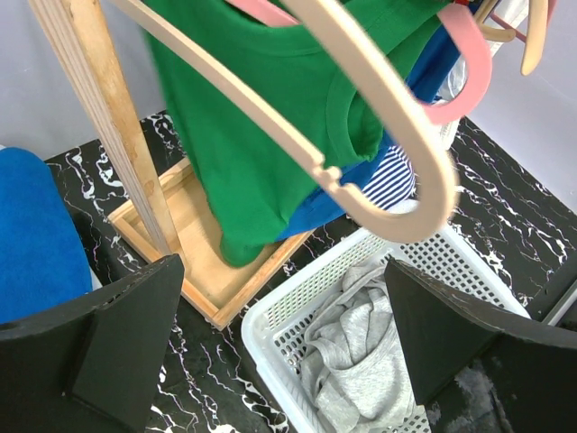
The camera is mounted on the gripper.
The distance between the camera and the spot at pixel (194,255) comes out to 561 millimeters.
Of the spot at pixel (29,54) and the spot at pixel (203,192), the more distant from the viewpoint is the spot at pixel (203,192).
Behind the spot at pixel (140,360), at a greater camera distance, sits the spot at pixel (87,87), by 107 millimeters.
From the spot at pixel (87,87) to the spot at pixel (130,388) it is 189 millimeters.
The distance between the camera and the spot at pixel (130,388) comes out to 99 millimeters.
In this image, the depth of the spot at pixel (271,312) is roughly 471 millimeters.
